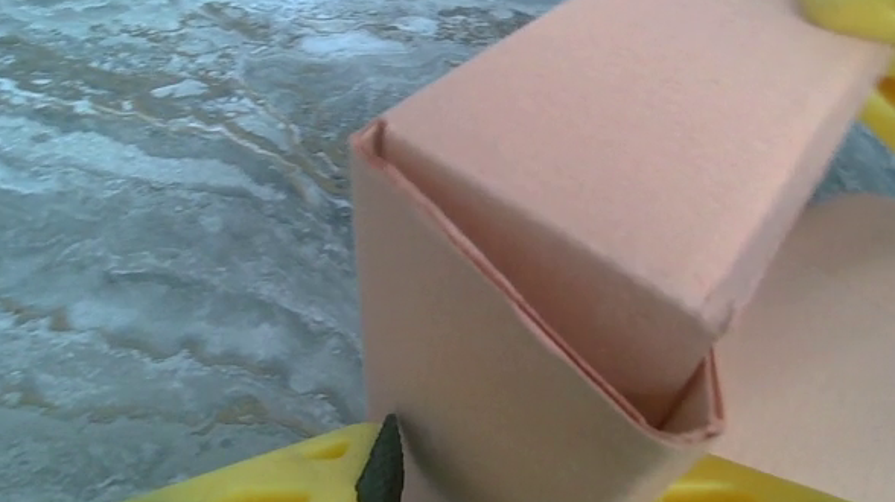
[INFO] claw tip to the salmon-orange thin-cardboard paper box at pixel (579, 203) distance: 2 in
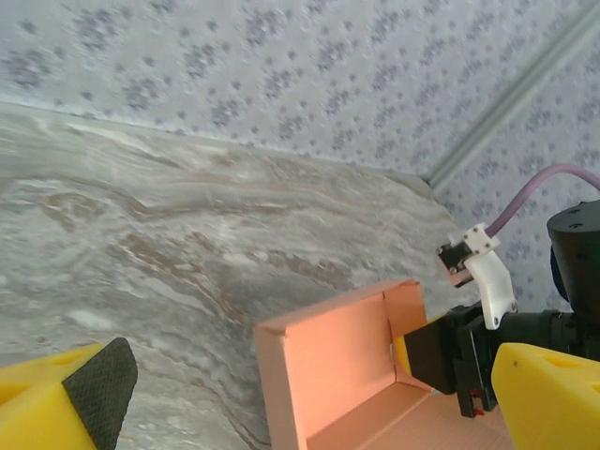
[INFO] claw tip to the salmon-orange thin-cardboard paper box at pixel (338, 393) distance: 9 in
